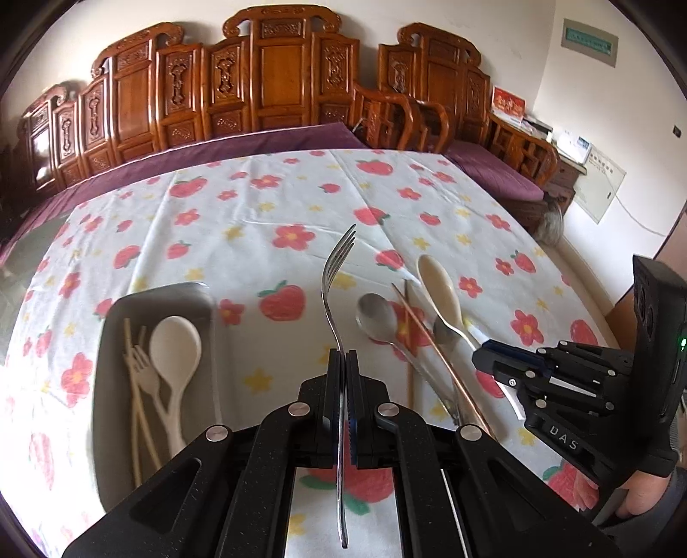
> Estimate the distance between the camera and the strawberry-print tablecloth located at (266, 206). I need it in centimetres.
Approximately 38.1 cm.
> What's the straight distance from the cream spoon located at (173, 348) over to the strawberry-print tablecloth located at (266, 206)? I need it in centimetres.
Around 26.0 cm.
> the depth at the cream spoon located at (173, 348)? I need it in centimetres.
It's roughly 20.0 cm from the lens.
